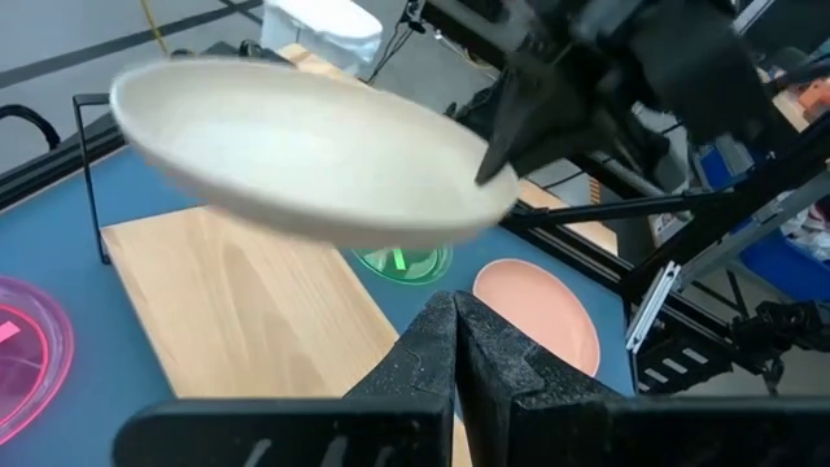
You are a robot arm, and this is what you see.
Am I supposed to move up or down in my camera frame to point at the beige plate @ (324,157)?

up

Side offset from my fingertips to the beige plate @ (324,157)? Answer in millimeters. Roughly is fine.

60 mm left

